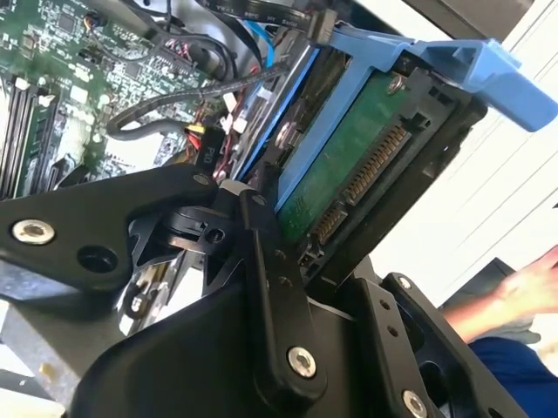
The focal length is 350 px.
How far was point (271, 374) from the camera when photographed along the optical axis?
6.2cm

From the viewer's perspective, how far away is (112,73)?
30.4 cm

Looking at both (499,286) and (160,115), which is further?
(499,286)

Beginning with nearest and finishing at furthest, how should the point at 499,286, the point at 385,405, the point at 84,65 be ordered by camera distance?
1. the point at 385,405
2. the point at 84,65
3. the point at 499,286

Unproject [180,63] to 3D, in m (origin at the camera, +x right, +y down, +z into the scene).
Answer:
(-0.085, -0.125, 0.298)

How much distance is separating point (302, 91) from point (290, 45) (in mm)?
45

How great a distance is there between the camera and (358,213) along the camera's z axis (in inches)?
4.00

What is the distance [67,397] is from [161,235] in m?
0.05

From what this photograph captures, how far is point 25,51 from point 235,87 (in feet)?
0.75

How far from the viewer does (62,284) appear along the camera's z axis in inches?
2.43

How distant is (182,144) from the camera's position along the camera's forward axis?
33.5 cm

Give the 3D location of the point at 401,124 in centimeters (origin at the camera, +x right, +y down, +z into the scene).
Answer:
(3.3, -2.2, 9.1)

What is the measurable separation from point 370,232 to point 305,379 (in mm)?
52

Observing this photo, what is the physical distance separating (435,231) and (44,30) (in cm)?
44.9

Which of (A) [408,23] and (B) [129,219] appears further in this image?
(A) [408,23]

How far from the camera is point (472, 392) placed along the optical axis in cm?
8.6

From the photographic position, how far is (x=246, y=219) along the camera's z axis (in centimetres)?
10.5

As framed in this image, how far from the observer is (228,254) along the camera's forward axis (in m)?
0.11

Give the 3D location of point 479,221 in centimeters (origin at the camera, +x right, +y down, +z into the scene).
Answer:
(24.4, 1.7, 41.4)

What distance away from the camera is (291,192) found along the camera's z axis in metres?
0.13

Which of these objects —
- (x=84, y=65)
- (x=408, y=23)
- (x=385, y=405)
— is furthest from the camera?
(x=84, y=65)

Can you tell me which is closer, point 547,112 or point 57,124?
point 547,112

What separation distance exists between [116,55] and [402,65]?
0.28m
